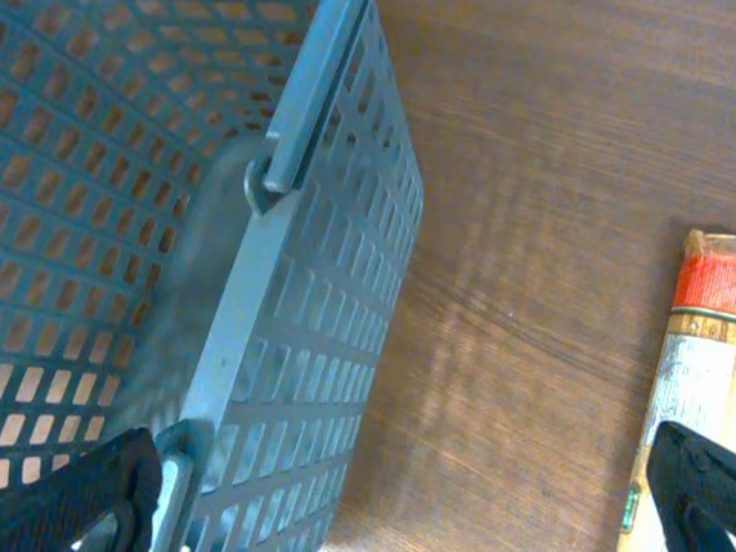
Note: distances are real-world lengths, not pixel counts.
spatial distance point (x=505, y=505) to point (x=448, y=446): 6.0 centimetres
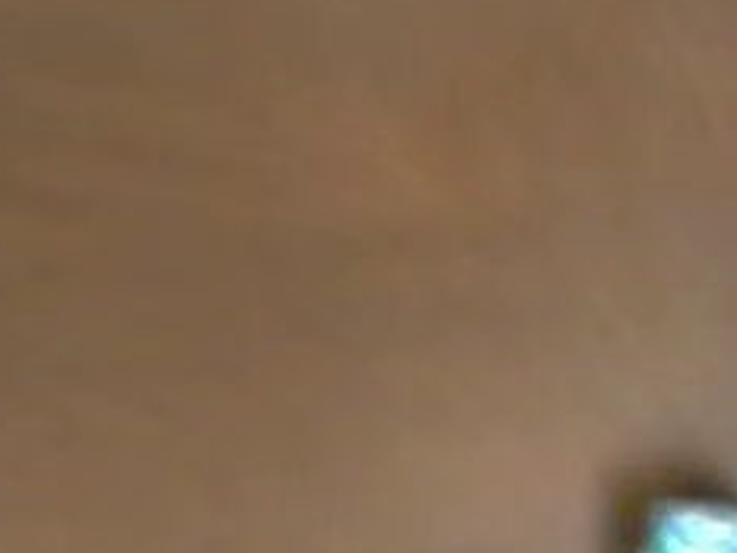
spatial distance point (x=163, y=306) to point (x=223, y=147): 6.0 centimetres
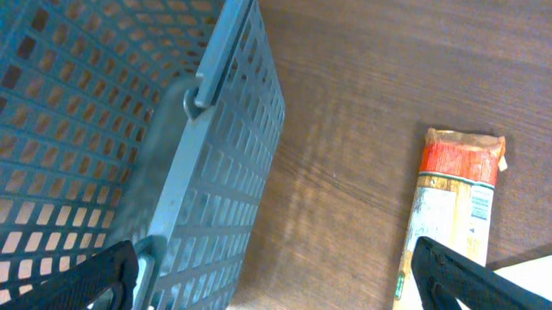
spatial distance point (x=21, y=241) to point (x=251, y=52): 35.2 centimetres
